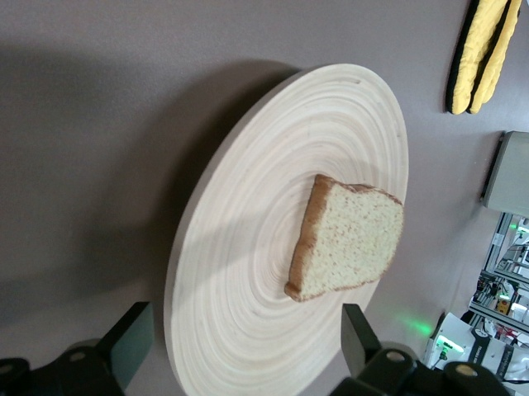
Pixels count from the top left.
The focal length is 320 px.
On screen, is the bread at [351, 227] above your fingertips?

yes

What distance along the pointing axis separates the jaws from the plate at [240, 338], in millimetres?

about 93mm

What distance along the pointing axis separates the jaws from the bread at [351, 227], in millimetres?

about 151mm

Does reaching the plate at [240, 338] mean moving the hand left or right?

left

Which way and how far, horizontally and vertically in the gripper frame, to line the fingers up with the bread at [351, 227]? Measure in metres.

right by 0.093m; up by 0.024m

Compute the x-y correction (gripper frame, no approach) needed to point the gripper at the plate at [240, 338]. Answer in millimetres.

left by 12mm; down by 59mm

